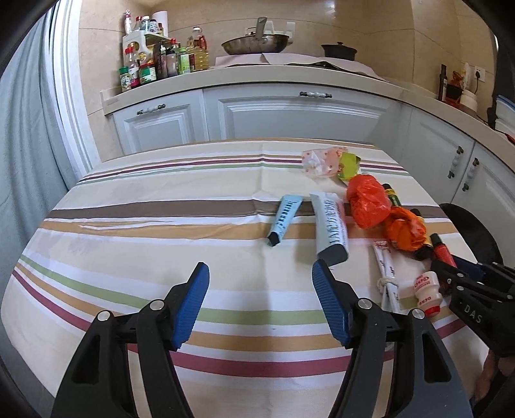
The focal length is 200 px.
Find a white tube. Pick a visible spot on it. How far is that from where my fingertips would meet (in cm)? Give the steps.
Where the fingertips would meet: pixel (260, 267), depth ≈ 13.1 cm
White tube: pixel (332, 228), depth ≈ 16.4 cm
Forward = object depth − fingertip depth = 16.4 − 13.1 = 3.3 cm
Right of the fingertips ≈ 6.2 cm
Down from the fingertips ≈ -2.4 cm
Distance = √(forward² + right² + down²) = √(3.3² + 6.2² + (-2.4)²) = 7.4 cm
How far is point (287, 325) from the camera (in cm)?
12.9
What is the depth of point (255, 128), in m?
0.68
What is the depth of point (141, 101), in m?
0.53
